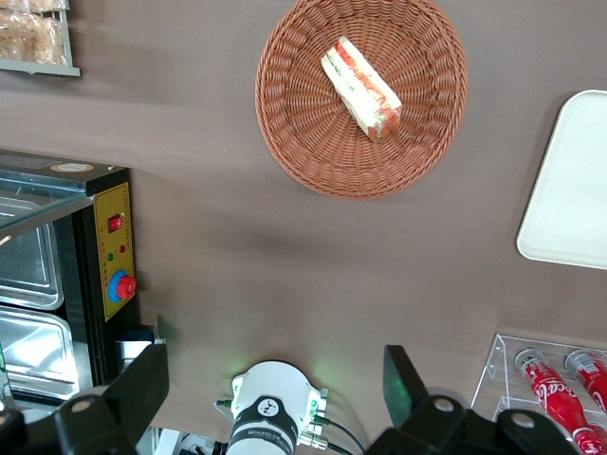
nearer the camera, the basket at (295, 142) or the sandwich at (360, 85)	sandwich
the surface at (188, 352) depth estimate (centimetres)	77.7
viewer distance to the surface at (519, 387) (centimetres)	70.7
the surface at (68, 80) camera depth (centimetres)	60.4
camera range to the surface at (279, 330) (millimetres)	730
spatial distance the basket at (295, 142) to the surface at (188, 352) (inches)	19.7
